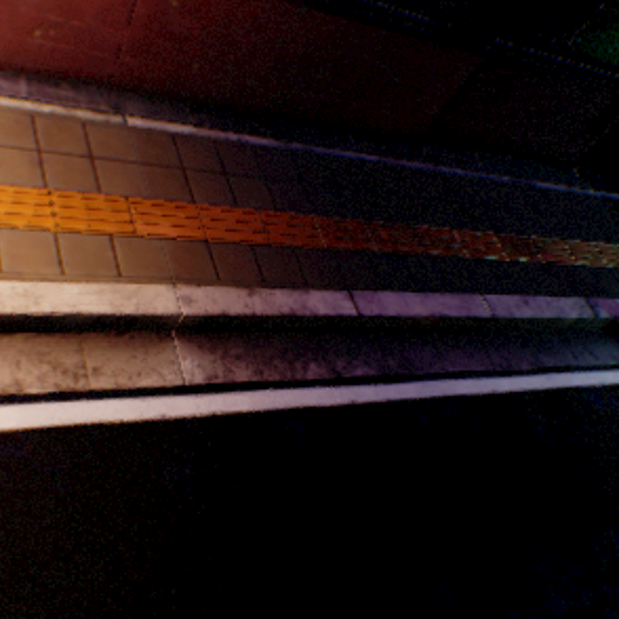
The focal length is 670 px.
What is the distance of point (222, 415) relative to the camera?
4033mm

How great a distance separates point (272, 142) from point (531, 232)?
9.19ft

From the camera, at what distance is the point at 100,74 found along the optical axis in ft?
15.7

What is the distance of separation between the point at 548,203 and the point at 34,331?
5.59 meters

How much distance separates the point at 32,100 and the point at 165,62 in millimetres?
987

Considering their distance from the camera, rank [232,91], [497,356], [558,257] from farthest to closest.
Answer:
1. [558,257]
2. [497,356]
3. [232,91]

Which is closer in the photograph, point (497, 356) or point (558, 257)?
point (497, 356)

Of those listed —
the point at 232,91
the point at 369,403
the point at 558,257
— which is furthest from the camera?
the point at 558,257

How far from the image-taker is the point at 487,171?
7.10 metres

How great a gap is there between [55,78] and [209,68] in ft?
3.67

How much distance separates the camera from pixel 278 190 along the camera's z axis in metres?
5.26

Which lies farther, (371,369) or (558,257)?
(558,257)

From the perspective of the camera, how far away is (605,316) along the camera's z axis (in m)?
6.56

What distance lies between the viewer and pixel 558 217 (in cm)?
729

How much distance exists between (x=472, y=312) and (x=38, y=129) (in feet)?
11.6

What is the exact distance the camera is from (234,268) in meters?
4.53

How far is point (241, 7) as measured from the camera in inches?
187

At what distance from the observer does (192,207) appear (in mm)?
4653

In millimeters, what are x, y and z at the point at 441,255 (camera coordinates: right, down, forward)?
(1074, -437, 5816)

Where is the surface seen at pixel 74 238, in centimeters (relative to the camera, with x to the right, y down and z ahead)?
(-143, -42, 399)

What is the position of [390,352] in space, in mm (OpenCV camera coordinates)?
(583, 331, 5101)

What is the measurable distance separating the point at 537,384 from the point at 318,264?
222cm
